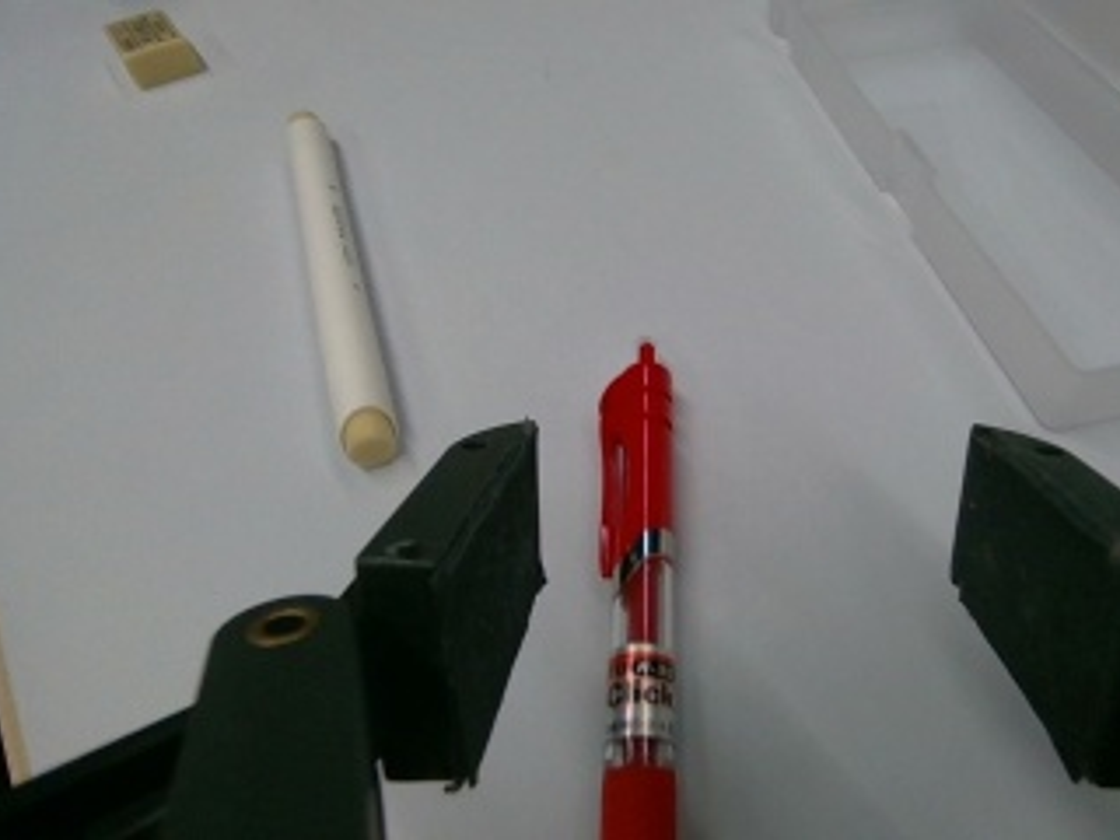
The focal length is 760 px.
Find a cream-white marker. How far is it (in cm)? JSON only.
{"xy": [337, 292], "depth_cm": 19.3}
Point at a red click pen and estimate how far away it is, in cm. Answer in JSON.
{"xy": [638, 579], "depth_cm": 14.2}
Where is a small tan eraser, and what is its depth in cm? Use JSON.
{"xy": [155, 47], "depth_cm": 27.7}
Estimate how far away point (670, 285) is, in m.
0.203
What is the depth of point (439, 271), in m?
0.211
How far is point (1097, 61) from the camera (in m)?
0.267
